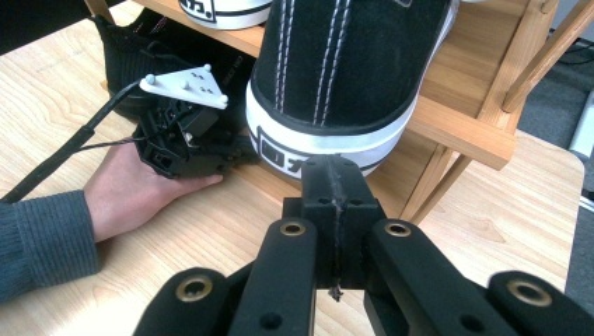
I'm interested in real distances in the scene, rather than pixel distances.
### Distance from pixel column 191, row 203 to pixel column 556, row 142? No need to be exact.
From pixel column 556, row 142 to pixel column 191, row 203 it is 148cm.

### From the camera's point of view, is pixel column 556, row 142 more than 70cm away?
Yes.

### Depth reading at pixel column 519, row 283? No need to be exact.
In this image, the depth of pixel column 519, row 283 is roughly 6cm.

